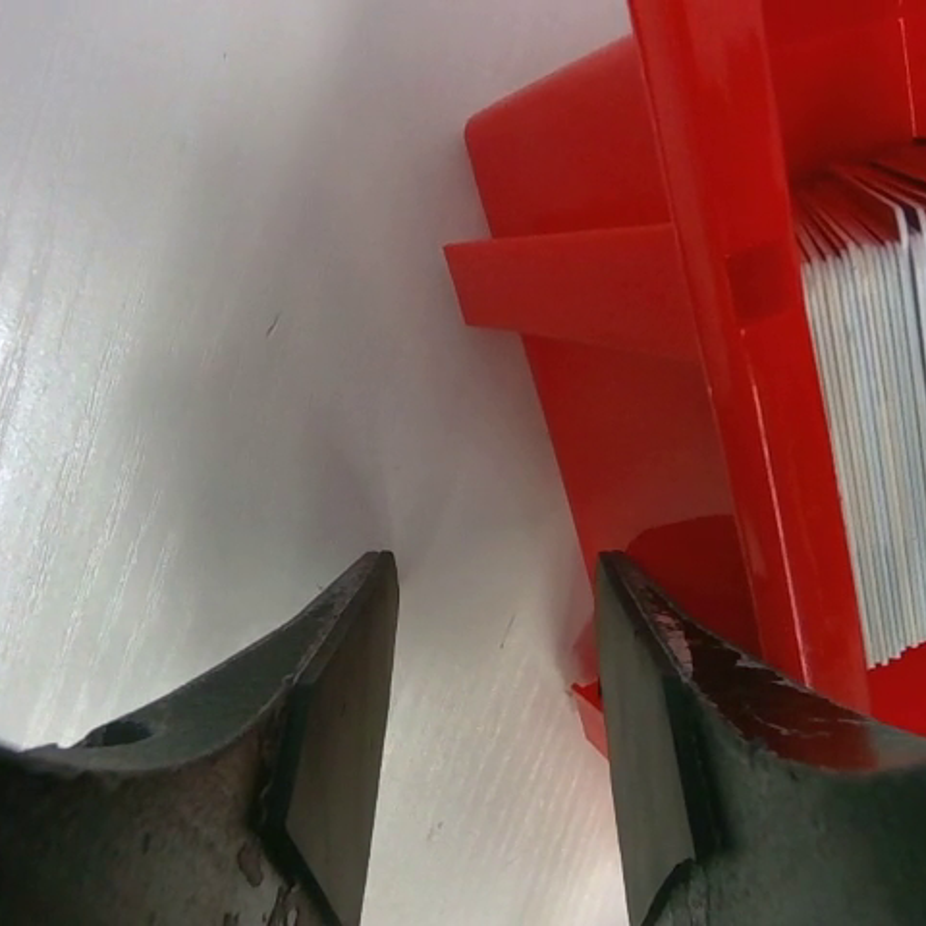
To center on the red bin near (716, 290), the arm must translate right.
